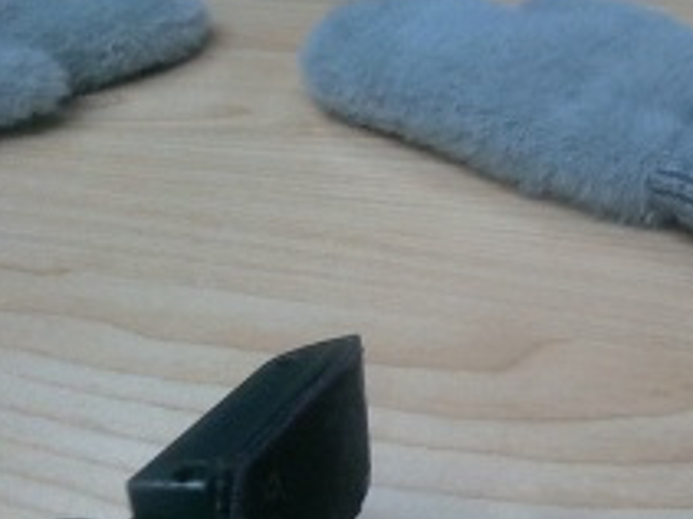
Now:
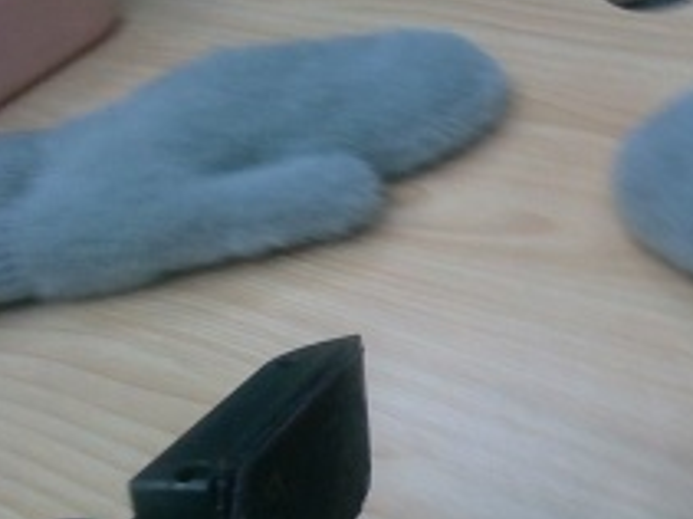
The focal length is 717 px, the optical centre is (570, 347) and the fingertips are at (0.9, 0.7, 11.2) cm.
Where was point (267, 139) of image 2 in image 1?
out of view
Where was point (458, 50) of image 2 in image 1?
out of view
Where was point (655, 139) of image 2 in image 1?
[332, 20]
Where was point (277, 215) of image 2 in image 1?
out of view
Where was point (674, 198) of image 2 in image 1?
[346, 55]
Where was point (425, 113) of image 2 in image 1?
[116, 21]
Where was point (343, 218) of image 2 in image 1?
[22, 98]
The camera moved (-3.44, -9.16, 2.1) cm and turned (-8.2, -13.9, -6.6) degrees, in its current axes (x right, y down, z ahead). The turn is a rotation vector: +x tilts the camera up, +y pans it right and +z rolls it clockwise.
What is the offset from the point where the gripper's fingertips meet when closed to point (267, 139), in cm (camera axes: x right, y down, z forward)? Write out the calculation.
Same point in image 1: out of view, so can't triangulate
Depth ~ 24.3 cm
Right of the camera = (x - centre x) * depth / focal length = (267 - 570) * 24.3 / 717 = -10.3 cm
Down from the camera = (y - centre y) * depth / focal length = (139 - 347) * 24.3 / 717 = -7.0 cm
From the fingertips = (right, down, depth) - fingertips = (-10.3, -7.0, 24.3) - (0.9, 0.7, 11.2) = (-11.2, -7.7, 13.1) cm
Between the fingers? no
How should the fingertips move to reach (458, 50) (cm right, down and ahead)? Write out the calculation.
Same point in image 1: out of view, so can't triangulate
Depth ~ 26.9 cm
Right of the camera = (x - centre x) * depth / focal length = (458 - 570) * 26.9 / 717 = -4.2 cm
Down from the camera = (y - centre y) * depth / focal length = (50 - 347) * 26.9 / 717 = -11.1 cm
From the fingertips = (right, down, depth) - fingertips = (-4.2, -11.1, 26.9) - (0.9, 0.7, 11.2) = (-5.1, -11.8, 15.7) cm
Between the fingers? no
